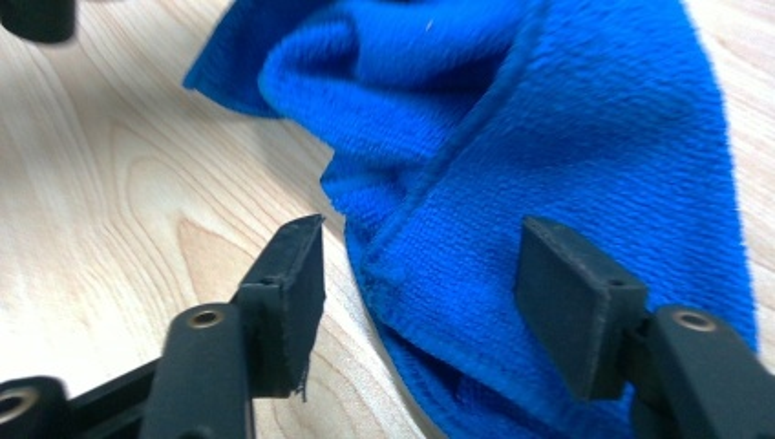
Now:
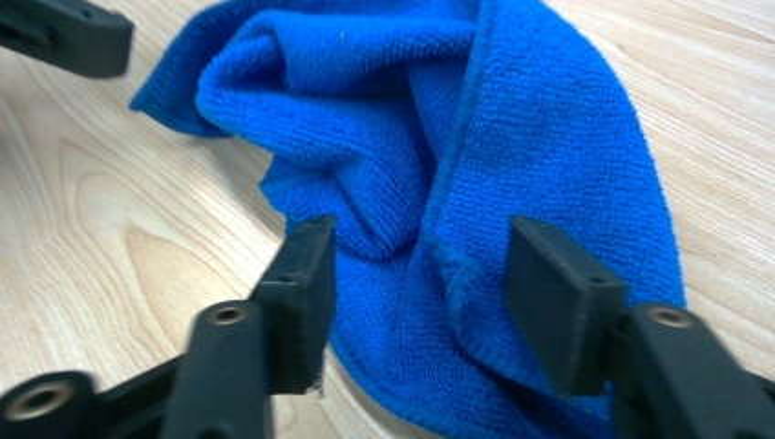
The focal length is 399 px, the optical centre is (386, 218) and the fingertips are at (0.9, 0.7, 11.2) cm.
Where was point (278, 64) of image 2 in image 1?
[351, 54]
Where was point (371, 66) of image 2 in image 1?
[459, 61]
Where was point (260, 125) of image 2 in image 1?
[324, 120]
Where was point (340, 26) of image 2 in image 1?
[430, 15]
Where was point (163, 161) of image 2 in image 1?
[215, 149]
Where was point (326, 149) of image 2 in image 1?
[392, 152]
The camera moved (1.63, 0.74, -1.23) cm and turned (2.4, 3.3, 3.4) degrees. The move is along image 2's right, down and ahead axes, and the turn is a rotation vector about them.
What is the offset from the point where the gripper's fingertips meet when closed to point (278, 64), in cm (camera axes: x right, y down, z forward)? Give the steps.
In image 1: (351, 54)
Lens distortion: small
Without the rotation = (351, 54) rotated by (-2.4, -3.3, -3.4) degrees = (319, 75)
Parallax in x = 319 - 278 = 41 px
Pixels from centre = 319 - 386 = -67 px
Depth = (focal length * move right - pixels from centre * move ahead) / parallax = (399 * 1.63 - (-67) * (-1.23)) / 41 = (650.37 - 82.41) / 41 = 567.96 / 41 = 13.9 cm
Right of the camera = (x - centre x) * depth / focal length = (278 - 386) * 13.9 / 399 = -3.8 cm
Down from the camera = (y - centre y) * depth / focal length = (64 - 218) * 13.9 / 399 = -5.4 cm
Offset = (right, down, depth) - fingertips = (-3.8, -5.4, 13.9) - (0.9, 0.7, 11.2) = (-4.7, -6.1, 2.7) cm
Would closing now pinch that exact spot? no
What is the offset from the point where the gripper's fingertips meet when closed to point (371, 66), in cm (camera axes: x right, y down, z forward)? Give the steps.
In image 1: (459, 61)
Lens distortion: small
Without the rotation = (459, 61) rotated by (-2.4, -3.3, -3.4) degrees = (426, 78)
Parallax in x = 426 - 371 = 55 px
Pixels from centre = 426 - 386 = 40 px
Depth = (focal length * move right - pixels from centre * move ahead) / parallax = (399 * 1.63 - 40 * (-1.23)) / 55 = (650.37 - (-49.2)) / 55 = 699.57 / 55 = 12.7 cm
Right of the camera = (x - centre x) * depth / focal length = (371 - 386) * 12.7 / 399 = -0.5 cm
Down from the camera = (y - centre y) * depth / focal length = (66 - 218) * 12.7 / 399 = -4.8 cm
Offset = (right, down, depth) - fingertips = (-0.5, -4.8, 12.7) - (0.9, 0.7, 11.2) = (-1.4, -5.5, 1.5) cm
Would closing now pinch that exact spot? no
